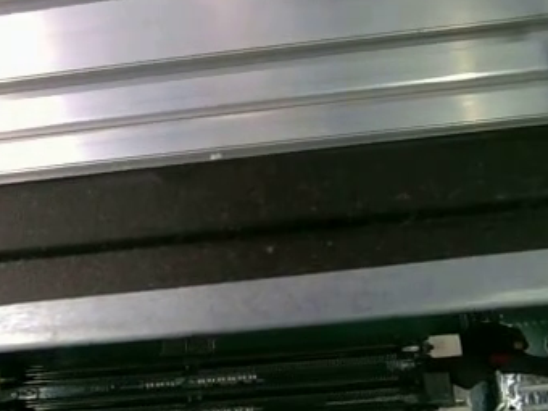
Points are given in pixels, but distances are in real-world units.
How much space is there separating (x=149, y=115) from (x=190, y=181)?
19.4 centimetres

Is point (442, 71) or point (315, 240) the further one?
point (442, 71)

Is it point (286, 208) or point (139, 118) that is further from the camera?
point (139, 118)

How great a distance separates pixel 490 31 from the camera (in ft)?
0.862

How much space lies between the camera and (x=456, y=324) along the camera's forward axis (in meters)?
0.205

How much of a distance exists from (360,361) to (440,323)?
0.028 metres

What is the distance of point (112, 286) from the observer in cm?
6.7

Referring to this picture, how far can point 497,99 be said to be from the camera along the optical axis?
0.843 ft

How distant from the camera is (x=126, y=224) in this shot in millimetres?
67

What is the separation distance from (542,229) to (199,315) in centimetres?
3.6

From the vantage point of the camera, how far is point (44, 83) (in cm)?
25.5

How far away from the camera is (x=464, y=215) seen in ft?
0.227

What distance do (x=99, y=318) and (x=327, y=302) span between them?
0.024 metres

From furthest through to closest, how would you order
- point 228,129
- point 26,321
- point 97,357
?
point 228,129 → point 97,357 → point 26,321

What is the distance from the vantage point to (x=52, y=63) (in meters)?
0.257

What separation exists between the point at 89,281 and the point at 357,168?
1.22 inches

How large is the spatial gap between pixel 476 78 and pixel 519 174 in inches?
7.93

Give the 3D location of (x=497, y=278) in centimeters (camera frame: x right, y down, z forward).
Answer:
(2.2, 0.7, 6.8)

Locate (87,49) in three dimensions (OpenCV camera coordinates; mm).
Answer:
(-78, -65, 259)

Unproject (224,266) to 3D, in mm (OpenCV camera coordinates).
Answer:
(-5, 7, 68)

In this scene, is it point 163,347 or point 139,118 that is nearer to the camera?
point 163,347

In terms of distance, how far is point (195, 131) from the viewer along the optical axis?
0.829 ft

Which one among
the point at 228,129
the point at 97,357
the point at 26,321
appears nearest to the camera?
the point at 26,321
